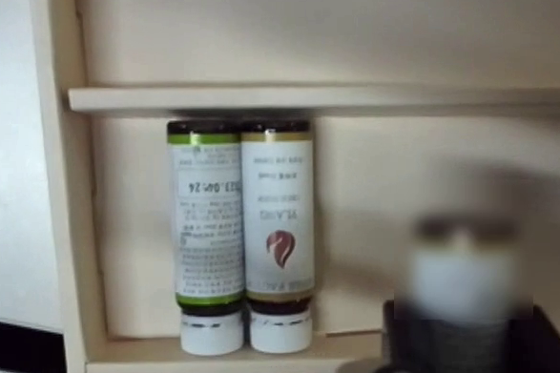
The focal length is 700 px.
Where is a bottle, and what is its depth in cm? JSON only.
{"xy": [275, 141], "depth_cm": 22.2}
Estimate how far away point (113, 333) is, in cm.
24.8
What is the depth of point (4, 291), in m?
0.249
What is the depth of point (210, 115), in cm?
22.8
